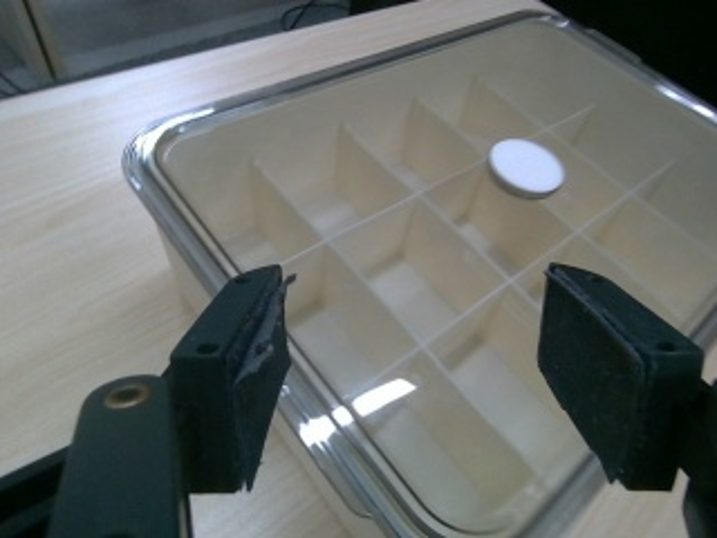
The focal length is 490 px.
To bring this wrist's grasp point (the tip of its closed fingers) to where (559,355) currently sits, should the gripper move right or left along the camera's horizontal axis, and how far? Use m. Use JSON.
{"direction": "right", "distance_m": 0.027}

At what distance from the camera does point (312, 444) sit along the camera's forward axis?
5.29 inches

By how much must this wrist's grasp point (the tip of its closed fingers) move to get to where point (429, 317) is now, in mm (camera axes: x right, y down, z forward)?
(26, 18, 148)

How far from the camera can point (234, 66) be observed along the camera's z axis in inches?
14.59

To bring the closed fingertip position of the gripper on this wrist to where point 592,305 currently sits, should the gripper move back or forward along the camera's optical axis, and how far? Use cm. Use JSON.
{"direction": "back", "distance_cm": 3.0}

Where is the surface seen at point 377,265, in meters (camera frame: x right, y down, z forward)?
(0.011, -0.002, 0.272)

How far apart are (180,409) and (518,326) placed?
19.1 cm

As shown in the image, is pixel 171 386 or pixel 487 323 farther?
pixel 487 323

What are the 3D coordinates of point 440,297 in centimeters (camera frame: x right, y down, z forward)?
(4.5, 1.5, 26.7)

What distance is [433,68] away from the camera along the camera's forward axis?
0.951ft

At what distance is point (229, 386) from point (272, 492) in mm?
152

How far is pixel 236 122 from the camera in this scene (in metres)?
0.222

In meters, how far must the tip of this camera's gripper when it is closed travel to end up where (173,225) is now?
0.100

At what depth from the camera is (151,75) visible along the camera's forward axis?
1.141 ft

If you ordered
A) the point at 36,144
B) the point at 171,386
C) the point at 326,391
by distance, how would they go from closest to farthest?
the point at 171,386, the point at 326,391, the point at 36,144

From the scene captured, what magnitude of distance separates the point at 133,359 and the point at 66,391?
0.029 m

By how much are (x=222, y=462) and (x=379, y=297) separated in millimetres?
137

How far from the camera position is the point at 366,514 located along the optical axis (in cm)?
12.7

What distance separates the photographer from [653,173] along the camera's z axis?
30.9cm

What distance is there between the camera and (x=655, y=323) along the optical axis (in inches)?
2.96

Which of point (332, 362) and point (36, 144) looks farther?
point (36, 144)

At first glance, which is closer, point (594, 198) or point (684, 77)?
point (594, 198)

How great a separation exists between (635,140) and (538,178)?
14.2cm

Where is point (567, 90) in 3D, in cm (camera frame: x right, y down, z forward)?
(14.5, -12.3, 33.1)

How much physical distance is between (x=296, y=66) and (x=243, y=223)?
183 mm

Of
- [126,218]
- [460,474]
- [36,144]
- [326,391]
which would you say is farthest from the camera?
[36,144]

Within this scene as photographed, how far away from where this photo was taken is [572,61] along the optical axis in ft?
1.053
